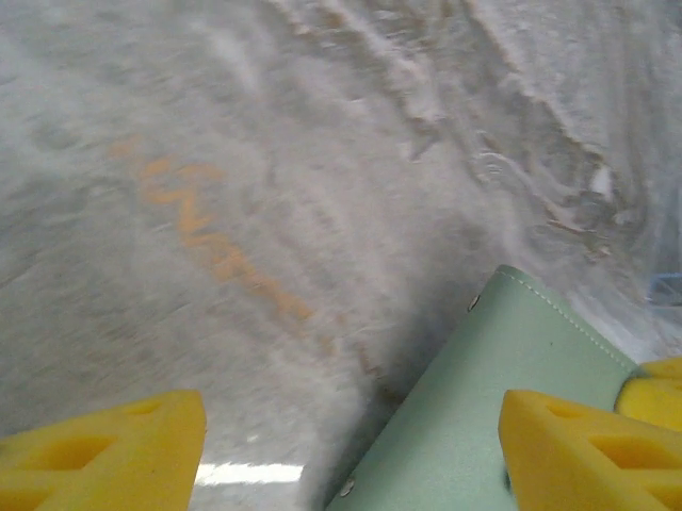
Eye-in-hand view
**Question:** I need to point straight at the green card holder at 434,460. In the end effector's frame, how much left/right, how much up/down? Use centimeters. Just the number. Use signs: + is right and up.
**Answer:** 2.5, -3.6

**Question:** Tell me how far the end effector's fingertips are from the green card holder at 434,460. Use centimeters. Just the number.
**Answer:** 4.7

